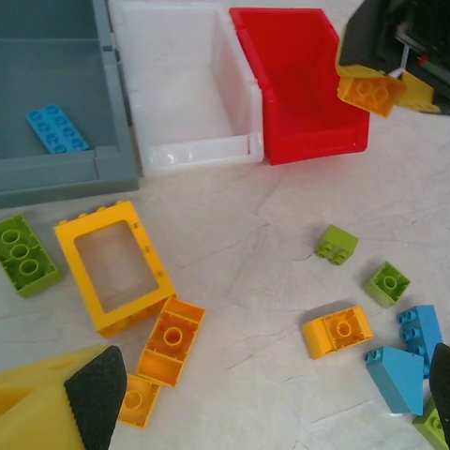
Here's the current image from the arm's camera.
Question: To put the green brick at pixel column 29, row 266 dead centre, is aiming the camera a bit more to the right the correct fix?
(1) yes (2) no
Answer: 2

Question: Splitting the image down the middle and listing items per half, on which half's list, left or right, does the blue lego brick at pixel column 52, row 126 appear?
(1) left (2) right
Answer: 1

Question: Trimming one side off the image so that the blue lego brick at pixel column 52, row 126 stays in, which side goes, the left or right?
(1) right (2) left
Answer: 1

